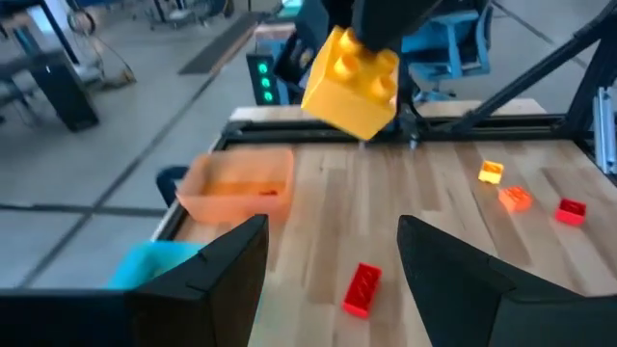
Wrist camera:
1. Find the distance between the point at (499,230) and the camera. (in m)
0.472
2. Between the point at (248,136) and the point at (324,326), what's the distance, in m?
0.480
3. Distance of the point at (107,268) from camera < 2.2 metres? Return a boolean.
True
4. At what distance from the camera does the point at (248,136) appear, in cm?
74.0
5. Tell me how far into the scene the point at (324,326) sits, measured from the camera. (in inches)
15.3
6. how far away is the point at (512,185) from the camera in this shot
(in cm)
54.2
